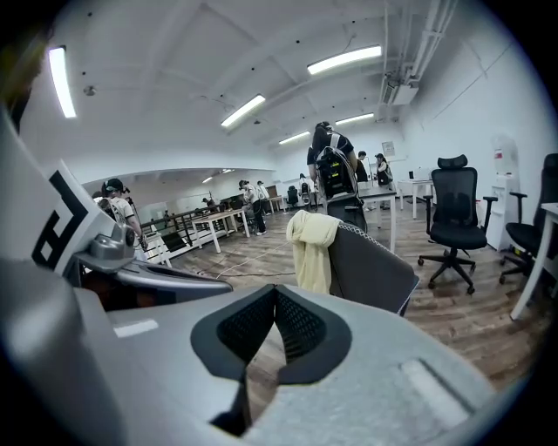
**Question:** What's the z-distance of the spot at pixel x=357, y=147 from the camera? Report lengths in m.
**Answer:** Somewhere near 4.082 m.

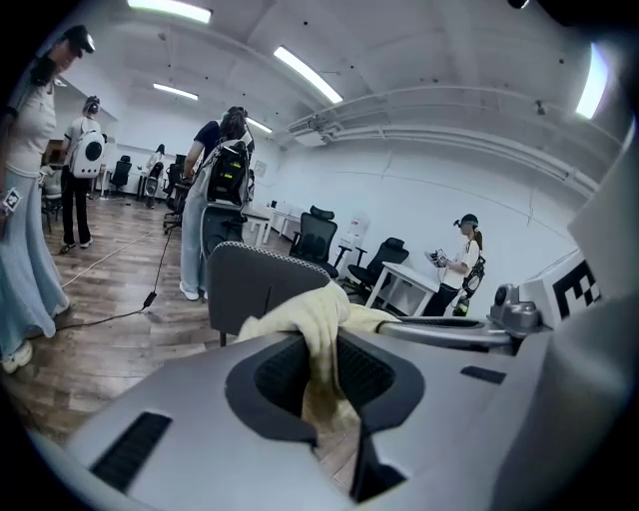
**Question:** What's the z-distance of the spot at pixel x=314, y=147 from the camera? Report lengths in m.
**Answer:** Somewhere near 3.836 m.

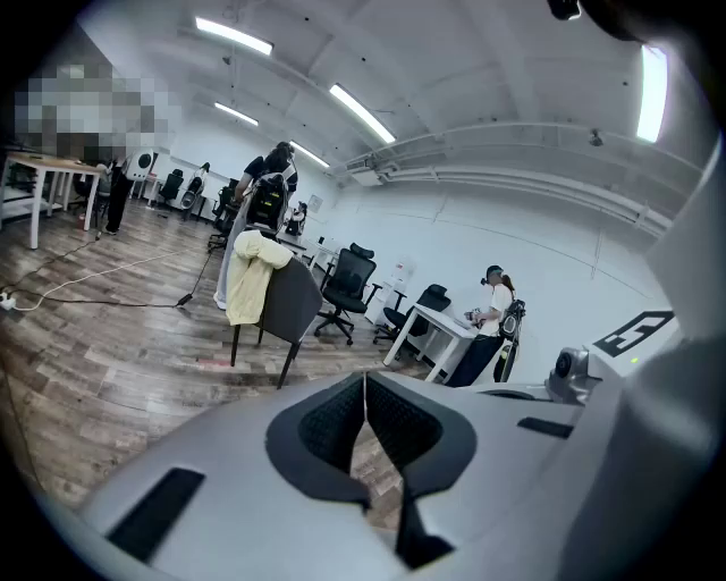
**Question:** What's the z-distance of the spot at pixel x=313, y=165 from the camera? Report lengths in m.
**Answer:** Somewhere near 4.630 m.

